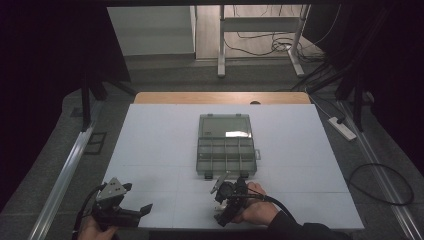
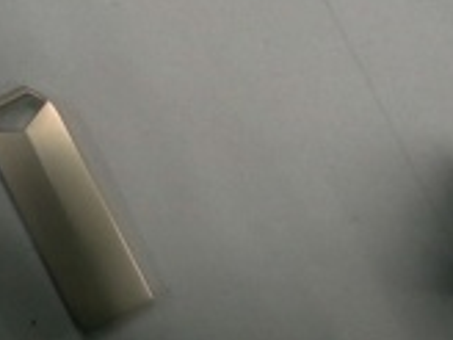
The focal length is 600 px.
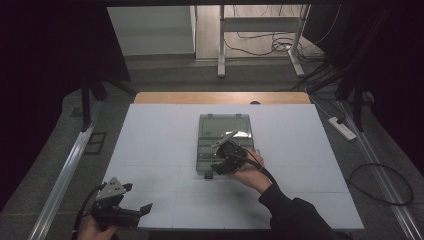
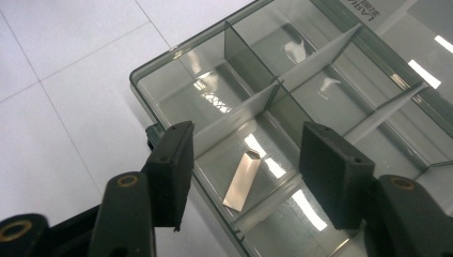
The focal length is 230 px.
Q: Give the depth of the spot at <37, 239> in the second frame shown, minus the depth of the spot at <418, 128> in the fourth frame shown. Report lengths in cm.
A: -6.5 cm.
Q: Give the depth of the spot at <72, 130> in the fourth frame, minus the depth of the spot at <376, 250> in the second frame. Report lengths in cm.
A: 5.3 cm.
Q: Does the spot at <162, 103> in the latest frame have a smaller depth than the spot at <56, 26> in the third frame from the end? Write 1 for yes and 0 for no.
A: 0
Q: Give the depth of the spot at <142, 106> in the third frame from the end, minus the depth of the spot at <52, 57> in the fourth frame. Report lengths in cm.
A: -7.5 cm.
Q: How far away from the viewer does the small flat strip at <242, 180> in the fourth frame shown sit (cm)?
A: 14.2 cm.
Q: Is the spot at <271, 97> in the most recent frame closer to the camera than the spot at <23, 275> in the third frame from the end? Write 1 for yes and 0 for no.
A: 0
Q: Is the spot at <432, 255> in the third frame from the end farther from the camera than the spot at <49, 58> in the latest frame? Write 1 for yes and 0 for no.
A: 0
